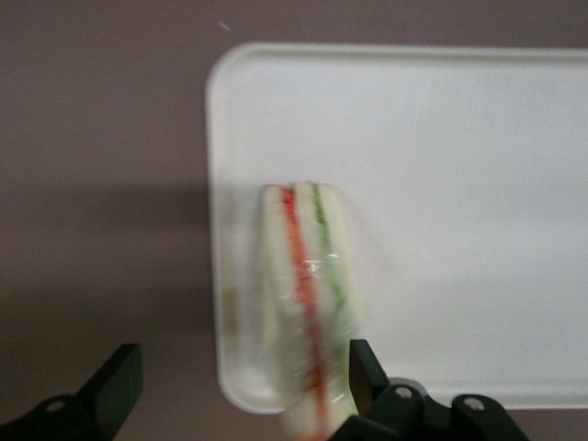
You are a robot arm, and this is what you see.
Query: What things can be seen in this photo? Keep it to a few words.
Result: Wrapped sandwich, white tray, black gripper fingers, brown surface
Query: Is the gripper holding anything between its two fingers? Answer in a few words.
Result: No clear grip; fingers are open
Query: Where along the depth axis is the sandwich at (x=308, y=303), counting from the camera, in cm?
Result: 18.0 cm
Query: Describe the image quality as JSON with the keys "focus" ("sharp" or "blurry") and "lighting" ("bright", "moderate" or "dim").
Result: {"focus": "blurry", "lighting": "dim"}
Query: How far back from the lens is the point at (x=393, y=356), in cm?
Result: 27.8 cm
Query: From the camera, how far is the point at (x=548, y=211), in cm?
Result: 25.6 cm
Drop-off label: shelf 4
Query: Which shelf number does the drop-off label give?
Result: The drop-off label gives shelf 4.
